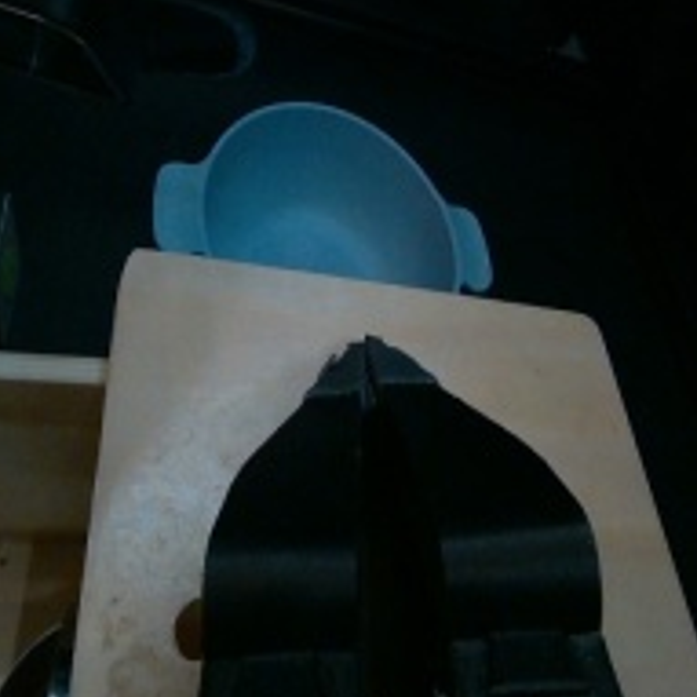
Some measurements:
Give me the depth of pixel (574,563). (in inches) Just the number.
2.9
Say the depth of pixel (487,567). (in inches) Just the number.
2.9
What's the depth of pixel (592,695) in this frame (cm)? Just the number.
7.1
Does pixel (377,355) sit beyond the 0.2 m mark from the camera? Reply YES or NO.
NO
